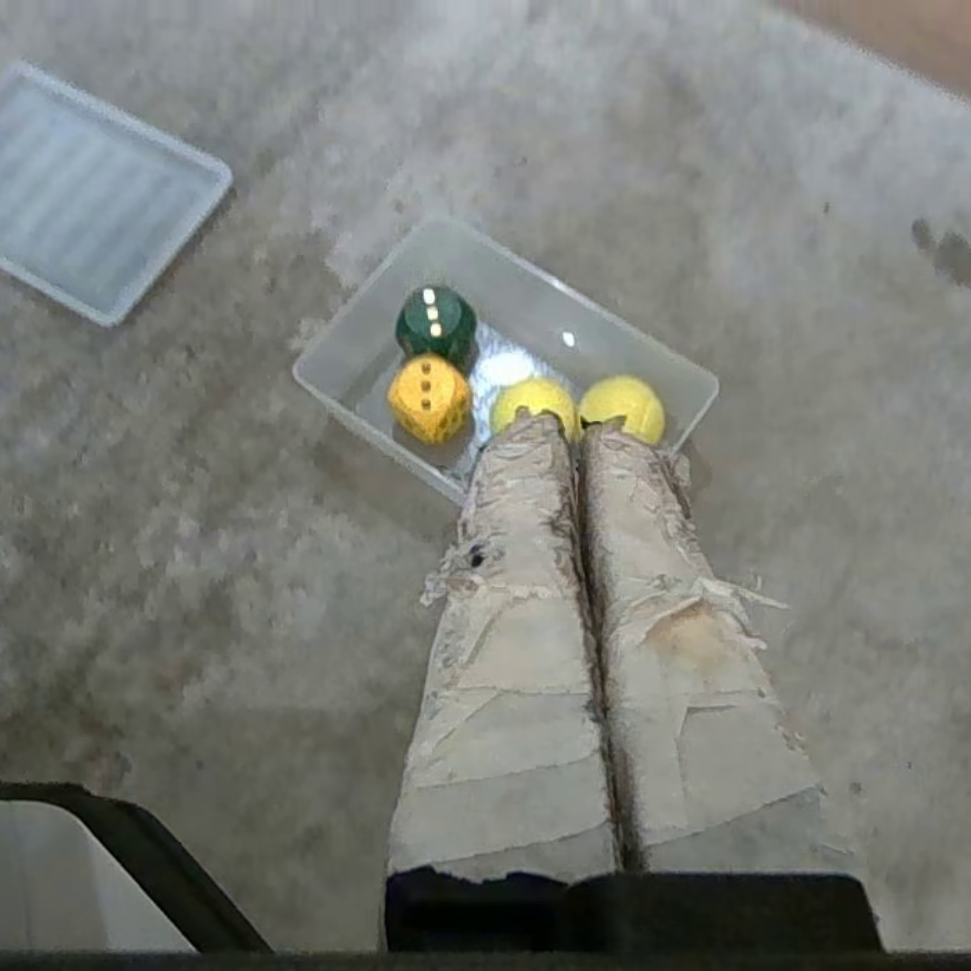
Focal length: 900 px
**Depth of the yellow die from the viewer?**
Approximately 66.9 centimetres.

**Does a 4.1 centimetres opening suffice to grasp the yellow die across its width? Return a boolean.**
False

